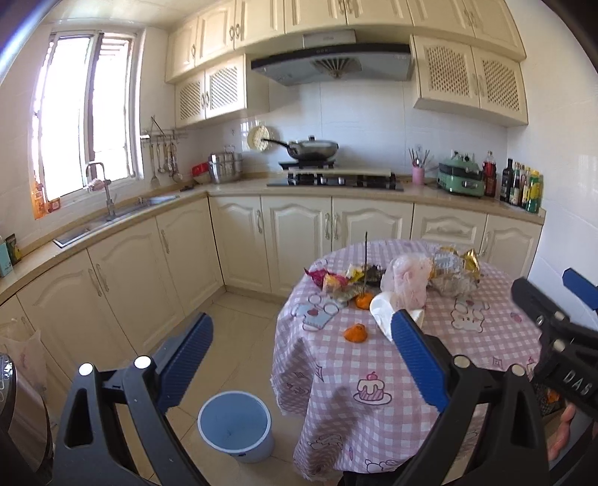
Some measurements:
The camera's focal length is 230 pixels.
quick check: the crushed white paper cup located at (381, 316) or the pink checked cloth located at (336, 374) closer to cam?
[A] the pink checked cloth [B] the crushed white paper cup
Answer: A
Straight-line distance, the foil wrapper located at (453, 267) to the pink plastic bag located at (407, 280)?
[A] 0.9 feet [B] 0.4 feet [C] 1.4 feet [D] 0.6 feet
Answer: D
the foil wrapper located at (453, 267) vs the light blue bin located at (236, 424), which is further away
[A] the foil wrapper [B] the light blue bin
Answer: B
How far is it from the crushed white paper cup located at (381, 316) over to the light blue bin located at (236, 424)?
[A] 2.7 feet [B] 4.4 feet [C] 7.2 feet
Answer: A
The surface at (296, 241) is how far from the pink checked cloth located at (336, 374)?
[A] 3.5 feet [B] 1.6 feet
Answer: A
Check: the pink plastic bag located at (407, 280) nearer than 0.68 feet to camera?
[A] No [B] Yes
Answer: A
Please report the distance between the lens and the surface at (288, 251).
[A] 3.1 feet [B] 4.5 feet [C] 6.5 feet [D] 2.1 feet
Answer: B
